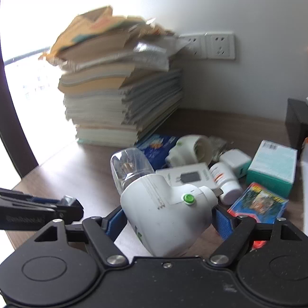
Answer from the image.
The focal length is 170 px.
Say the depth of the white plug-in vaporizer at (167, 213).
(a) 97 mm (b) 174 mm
(a)

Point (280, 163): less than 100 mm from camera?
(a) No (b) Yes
(a)

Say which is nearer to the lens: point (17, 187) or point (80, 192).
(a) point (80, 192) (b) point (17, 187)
(a)

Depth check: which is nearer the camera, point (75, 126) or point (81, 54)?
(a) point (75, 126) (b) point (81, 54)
(b)

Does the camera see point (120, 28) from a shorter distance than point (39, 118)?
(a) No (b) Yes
(b)

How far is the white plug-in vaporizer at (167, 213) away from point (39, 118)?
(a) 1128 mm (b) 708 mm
(b)

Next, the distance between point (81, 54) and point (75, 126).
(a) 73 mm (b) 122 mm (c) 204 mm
(c)

